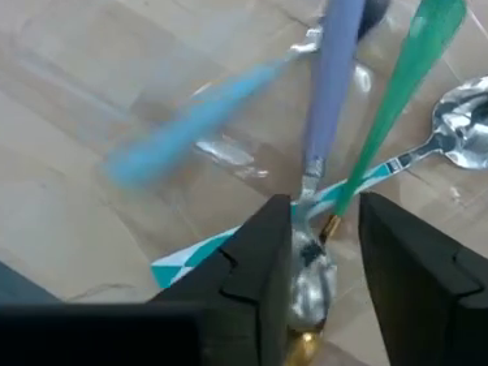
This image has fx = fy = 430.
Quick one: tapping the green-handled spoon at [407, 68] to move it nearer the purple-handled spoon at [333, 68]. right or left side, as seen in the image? right
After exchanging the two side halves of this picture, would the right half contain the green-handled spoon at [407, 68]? no
